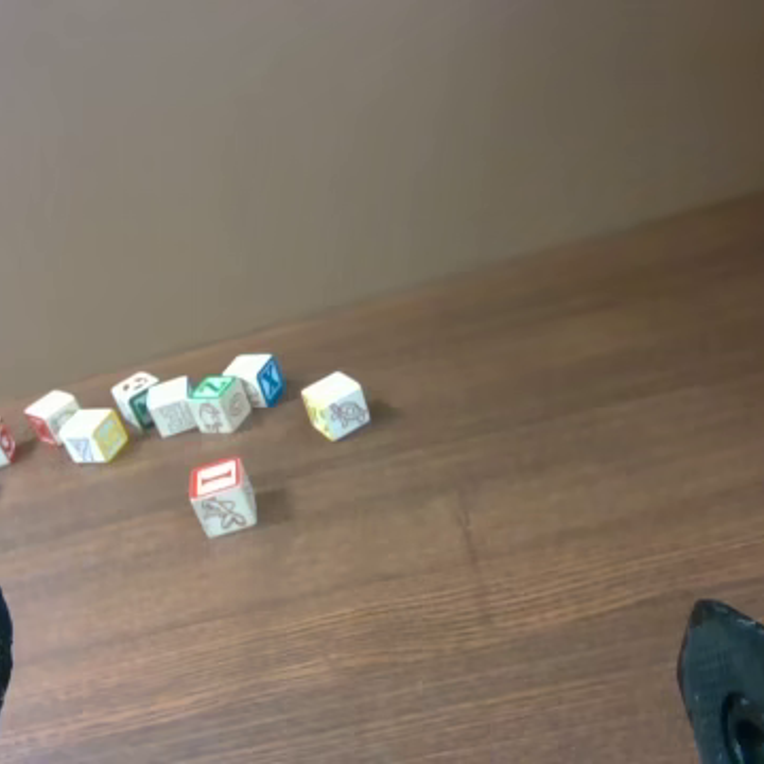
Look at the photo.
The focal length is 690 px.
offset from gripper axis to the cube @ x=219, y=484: 7 cm to the left / 14 cm down.
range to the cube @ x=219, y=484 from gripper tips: 30 cm.
